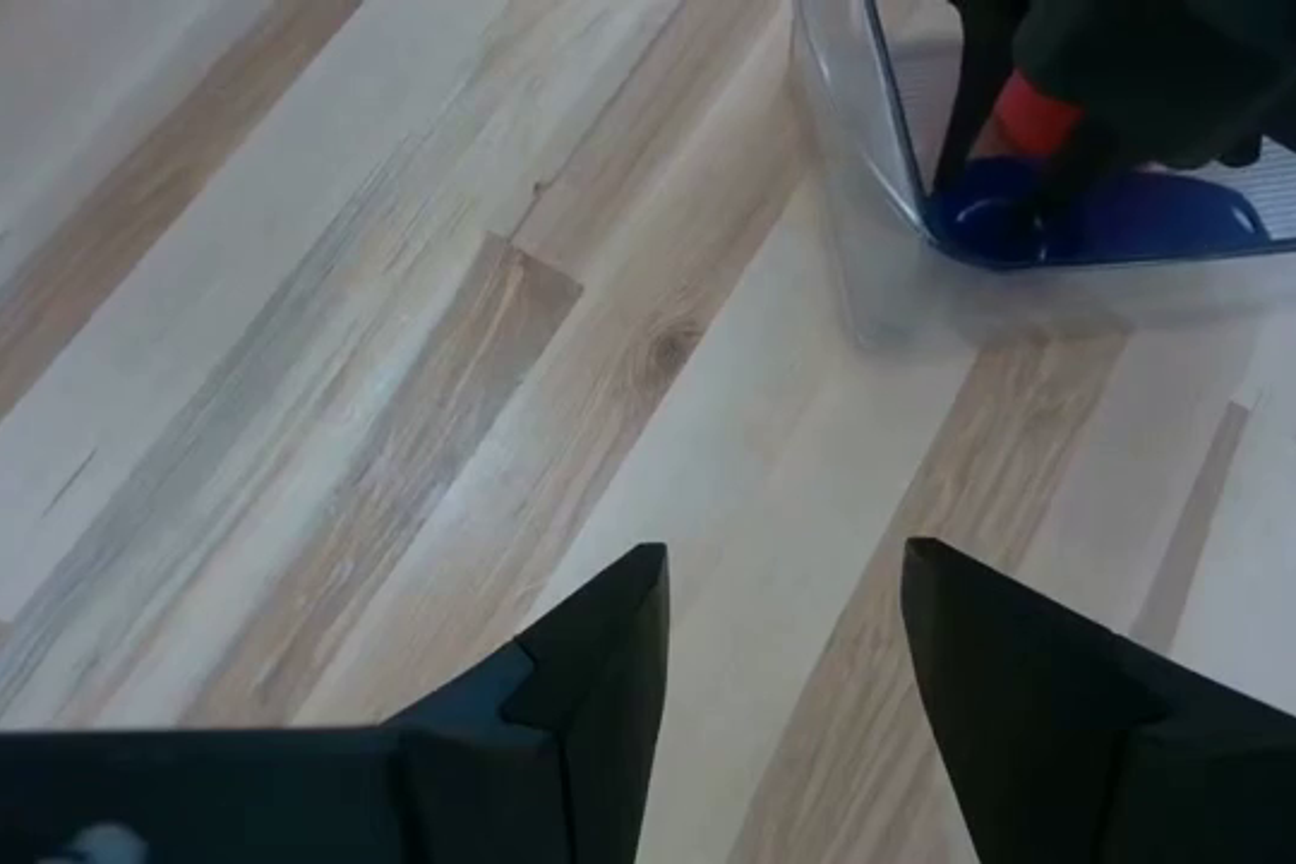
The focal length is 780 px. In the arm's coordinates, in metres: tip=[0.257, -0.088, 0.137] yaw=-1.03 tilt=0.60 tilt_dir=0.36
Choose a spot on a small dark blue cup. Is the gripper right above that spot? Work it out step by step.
Small dark blue cup: pixel (1090, 217)
Where the gripper would land: (690, 605)
Error right in the picture ≈ 0.142 m
Error up in the picture ≈ 0.137 m
Picture right, in the arm's axes = (cos(yaw), sin(yaw)) = (cos(-1.03), sin(-1.03)) = (0.515, -0.857)
Picture up, in the arm's axes = (-sin(yaw), cos(yaw)) = (0.857, 0.515)
Move = error right × picture right + error up × picture up = 0.142 × (0.515, -0.857) + 0.137 × (0.857, 0.515) = (0.191, -0.051) m
Goal = tip + move = (0.257, -0.088) + (0.191, -0.051) = (0.448, -0.139) m
Length of the move = √(0.191² + (-0.051)²) = 0.198 m
Lined up (within 0.02 m)? 0.198 ≥ 0.02, so no
